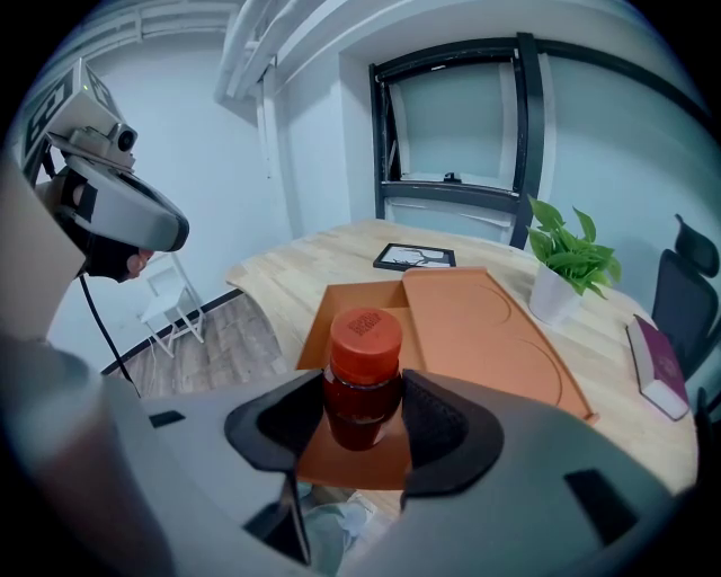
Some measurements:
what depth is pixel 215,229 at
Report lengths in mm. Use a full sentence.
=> From the lens, pixel 215,229 is about 1187 millimetres away.
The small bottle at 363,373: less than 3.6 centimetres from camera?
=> No.
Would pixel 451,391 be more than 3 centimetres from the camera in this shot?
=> Yes.
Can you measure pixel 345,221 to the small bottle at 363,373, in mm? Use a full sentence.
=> The small bottle at 363,373 lies at a distance from pixel 345,221 of about 1153 millimetres.
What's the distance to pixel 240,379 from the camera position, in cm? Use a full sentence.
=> Along the camera's viewing axis, pixel 240,379 is 87.3 centimetres out.
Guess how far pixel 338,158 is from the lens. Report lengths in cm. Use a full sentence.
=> The distance between the lens and pixel 338,158 is 89.8 centimetres.
